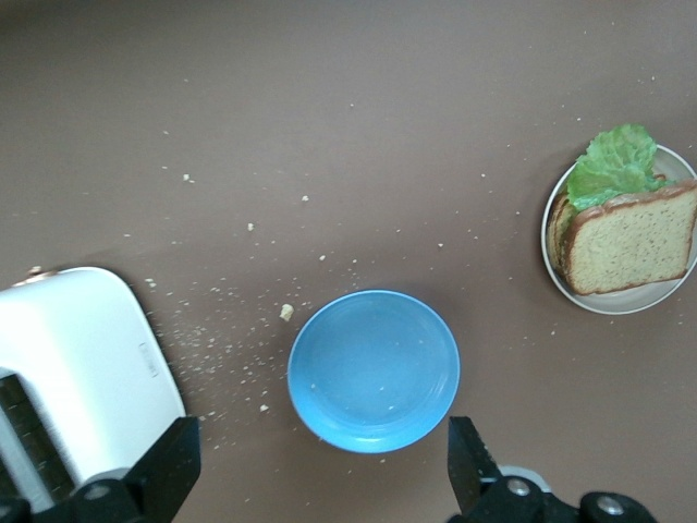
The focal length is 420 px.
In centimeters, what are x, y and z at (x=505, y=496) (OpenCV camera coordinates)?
(3.6, 5.5, 9.9)

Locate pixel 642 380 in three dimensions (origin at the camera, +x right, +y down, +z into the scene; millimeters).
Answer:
(372, 147, 536)

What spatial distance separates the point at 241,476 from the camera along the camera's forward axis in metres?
0.52

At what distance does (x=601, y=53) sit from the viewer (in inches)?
18.52

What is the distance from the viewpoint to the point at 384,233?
483mm

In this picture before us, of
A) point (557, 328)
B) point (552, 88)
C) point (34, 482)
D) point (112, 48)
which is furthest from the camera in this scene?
point (557, 328)

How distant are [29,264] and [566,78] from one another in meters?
0.63

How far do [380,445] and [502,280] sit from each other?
24.5 centimetres

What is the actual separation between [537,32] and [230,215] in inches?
15.54

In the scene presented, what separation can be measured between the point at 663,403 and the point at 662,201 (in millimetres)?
279

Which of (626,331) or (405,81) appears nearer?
(405,81)

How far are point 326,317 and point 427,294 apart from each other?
122mm

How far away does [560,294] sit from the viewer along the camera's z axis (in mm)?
512

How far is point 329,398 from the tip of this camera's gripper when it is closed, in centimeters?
35.2

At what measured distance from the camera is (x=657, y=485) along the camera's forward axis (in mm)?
561

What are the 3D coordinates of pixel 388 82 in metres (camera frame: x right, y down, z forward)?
(0.039, -0.200, 0.458)

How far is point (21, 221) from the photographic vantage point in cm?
45.2

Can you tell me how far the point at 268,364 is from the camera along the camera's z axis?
497 mm

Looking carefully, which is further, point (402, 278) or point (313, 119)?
point (402, 278)

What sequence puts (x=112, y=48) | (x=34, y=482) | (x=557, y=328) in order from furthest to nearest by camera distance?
(x=557, y=328)
(x=112, y=48)
(x=34, y=482)

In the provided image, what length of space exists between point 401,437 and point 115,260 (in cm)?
38.6

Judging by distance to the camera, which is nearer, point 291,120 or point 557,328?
point 291,120

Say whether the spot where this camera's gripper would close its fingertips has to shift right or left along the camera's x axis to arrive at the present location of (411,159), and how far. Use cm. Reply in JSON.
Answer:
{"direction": "right", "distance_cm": 7.6}

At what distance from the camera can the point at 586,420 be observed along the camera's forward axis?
0.54 meters

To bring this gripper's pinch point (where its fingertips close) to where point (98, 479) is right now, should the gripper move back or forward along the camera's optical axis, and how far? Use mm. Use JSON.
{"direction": "back", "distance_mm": 57}

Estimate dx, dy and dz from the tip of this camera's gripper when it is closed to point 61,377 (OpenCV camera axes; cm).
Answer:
(-21.6, 2.5, 16.1)

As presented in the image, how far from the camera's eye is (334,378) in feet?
1.64
